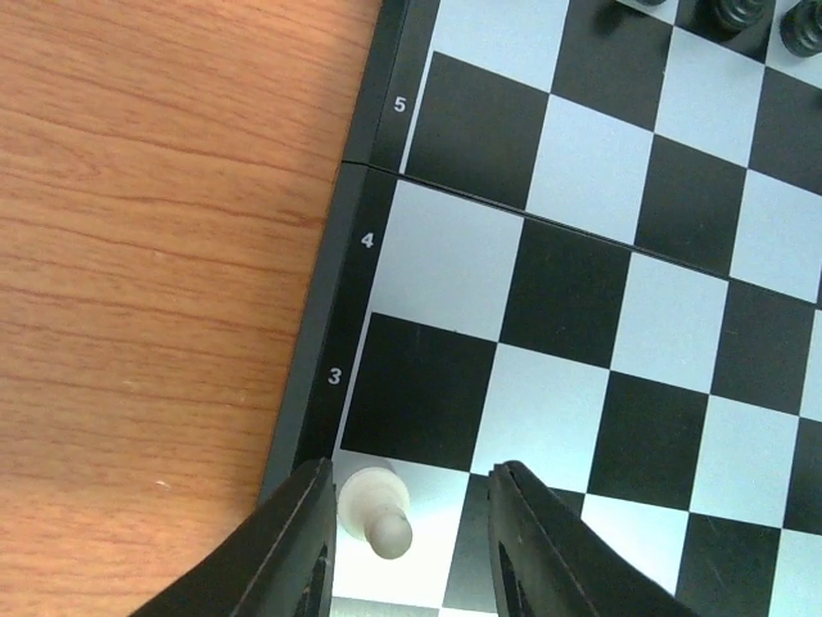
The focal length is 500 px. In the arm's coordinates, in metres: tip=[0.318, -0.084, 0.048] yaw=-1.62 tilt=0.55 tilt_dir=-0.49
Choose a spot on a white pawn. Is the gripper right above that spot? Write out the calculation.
White pawn: pixel (373, 500)
Spot straight below the gripper: (394, 472)
Offset right in the picture ≈ -0.005 m
Offset up in the picture ≈ -0.005 m
Picture right, in the arm's axes = (cos(yaw), sin(yaw)) = (cos(-1.62), sin(-1.62)) = (-0.049, -0.999)
Picture up, in the arm's axes = (-sin(yaw), cos(yaw)) = (0.999, -0.049)
Move = offset right * picture right + offset up * picture up = -0.005 * (-0.049, -0.999) + (-0.005) * (0.999, -0.049) = (-0.005, 0.005) m
Target = tip + move = (0.318, -0.084) + (-0.005, 0.005) = (0.313, -0.079) m
Length of the move = sqrt((-0.005)^2 + 0.005^2) = 0.007 m
Lined up (within 0.02 m)? 0.007 < 0.02, so yes
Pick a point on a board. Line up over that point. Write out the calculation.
Board: pixel (567, 283)
Spot straight below the gripper: (394, 472)
Offset right in the picture ≈ 0.045 m
Offset up in the picture ≈ 0.043 m
Picture right, in the arm's axes = (cos(yaw), sin(yaw)) = (cos(-1.62), sin(-1.62)) = (-0.049, -0.999)
Picture up, in the arm's axes = (-sin(yaw), cos(yaw)) = (0.999, -0.049)
Move = offset right * picture right + offset up * picture up = 0.045 * (-0.049, -0.999) + 0.043 * (0.999, -0.049) = (0.041, -0.047) m
Target = tip + move = (0.318, -0.084) + (0.041, -0.047) = (0.359, -0.131) m
Length of the move = sqrt(0.041^2 + (-0.047)^2) = 0.062 m
Lined up before moving (within 0.02 m)? 0.062 >= 0.02, so no
